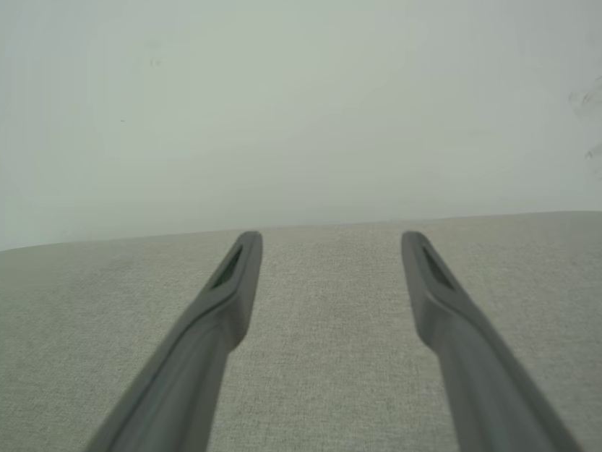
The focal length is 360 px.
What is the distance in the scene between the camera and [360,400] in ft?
0.79

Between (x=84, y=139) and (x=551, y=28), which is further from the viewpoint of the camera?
(x=84, y=139)

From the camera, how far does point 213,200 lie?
0.75 metres

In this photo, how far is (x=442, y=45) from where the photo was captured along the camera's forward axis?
54.6 cm

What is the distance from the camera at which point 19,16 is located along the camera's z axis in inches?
25.90

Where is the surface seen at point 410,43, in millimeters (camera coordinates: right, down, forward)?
(176, -296, 554)

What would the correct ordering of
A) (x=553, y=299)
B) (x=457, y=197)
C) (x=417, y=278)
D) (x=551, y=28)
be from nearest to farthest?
(x=417, y=278) → (x=553, y=299) → (x=551, y=28) → (x=457, y=197)

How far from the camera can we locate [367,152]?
0.65 m

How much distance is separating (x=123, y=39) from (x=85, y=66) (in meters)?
0.10

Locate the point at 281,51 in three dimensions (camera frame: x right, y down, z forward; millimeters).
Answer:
(-33, -295, 597)

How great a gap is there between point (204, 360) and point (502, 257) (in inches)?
14.76

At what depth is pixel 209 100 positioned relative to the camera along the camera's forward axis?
66.0 cm

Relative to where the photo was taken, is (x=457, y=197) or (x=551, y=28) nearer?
(x=551, y=28)

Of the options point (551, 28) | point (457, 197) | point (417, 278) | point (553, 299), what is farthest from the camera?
point (457, 197)

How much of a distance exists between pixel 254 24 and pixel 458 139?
39.9cm

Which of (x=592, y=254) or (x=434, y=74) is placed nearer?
(x=592, y=254)

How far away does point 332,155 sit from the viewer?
661 millimetres

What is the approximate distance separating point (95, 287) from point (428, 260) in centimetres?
45.0

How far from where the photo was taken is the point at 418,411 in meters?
0.23

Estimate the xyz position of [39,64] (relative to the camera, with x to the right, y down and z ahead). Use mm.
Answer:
(-502, -311, 693)

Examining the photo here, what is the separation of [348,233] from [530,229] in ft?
0.74

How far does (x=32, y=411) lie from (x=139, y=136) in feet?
1.82

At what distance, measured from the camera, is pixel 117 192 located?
0.80 meters
